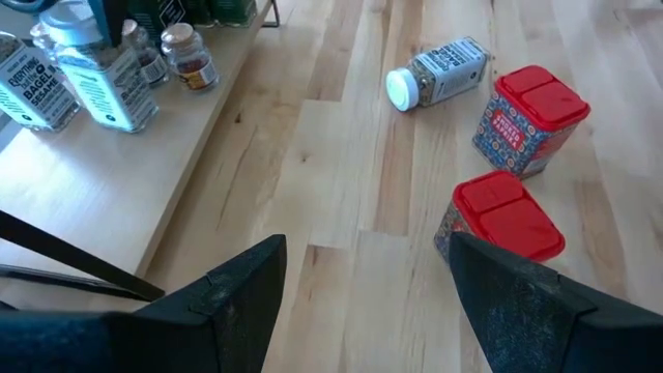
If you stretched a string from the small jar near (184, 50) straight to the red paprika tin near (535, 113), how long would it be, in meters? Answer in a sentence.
Taking depth into account, the small jar near (184, 50) and the red paprika tin near (535, 113) are 0.311 meters apart.
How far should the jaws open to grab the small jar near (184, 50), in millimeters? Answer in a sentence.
To fit around the small jar near (184, 50), the fingers should spread 39 millimeters.
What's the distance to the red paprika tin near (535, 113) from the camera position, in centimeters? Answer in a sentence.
The distance from the camera to the red paprika tin near (535, 113) is 26.2 centimeters.
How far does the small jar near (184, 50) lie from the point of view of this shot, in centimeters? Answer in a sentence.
The z-distance from the camera to the small jar near (184, 50) is 31.3 centimeters.
